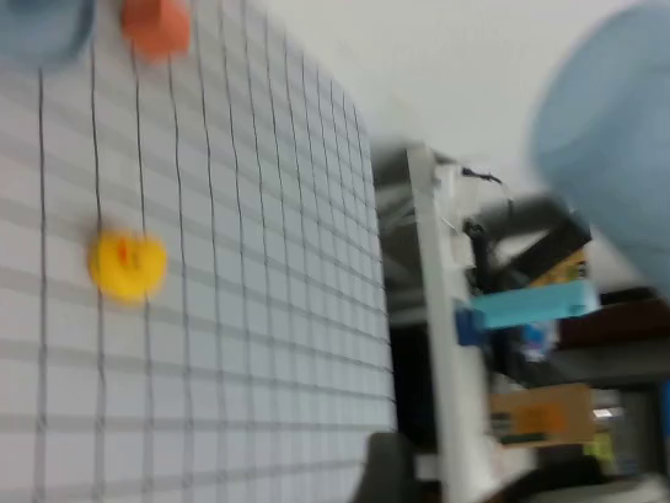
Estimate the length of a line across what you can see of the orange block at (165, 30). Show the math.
True size ~ 5.0 cm
Endpoints: (123, 30), (189, 30)
Size in pixels = 189 - 123 = 66 px
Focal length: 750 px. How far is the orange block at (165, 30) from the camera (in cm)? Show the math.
Distance = focal length * true size / size in pixels = 750 * 5.0 / 66 = 56.8 cm
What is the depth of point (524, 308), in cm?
134.2
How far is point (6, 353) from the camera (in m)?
0.412
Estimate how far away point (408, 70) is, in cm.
97.3
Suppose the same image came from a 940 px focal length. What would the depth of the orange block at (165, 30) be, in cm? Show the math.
Distance = focal length * true size / size in pixels = 940 * 5.0 / 66 = 71.2 cm
